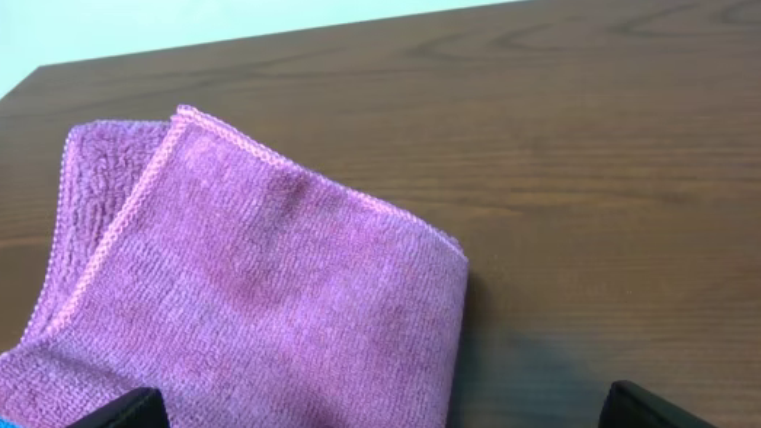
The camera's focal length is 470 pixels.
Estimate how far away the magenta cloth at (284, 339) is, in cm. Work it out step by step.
True span ≈ 15.5 cm
Edge pixels: (53, 245), (447, 405)
Span in the image = √((447 - 53)² + (405 - 245)²) = 425 px
Distance = focal length · true span / span in the image = 470 · 15.5 / 425 = 17.1 cm
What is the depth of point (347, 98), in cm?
44.7
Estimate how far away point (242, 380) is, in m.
0.165
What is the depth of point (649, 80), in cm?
38.9
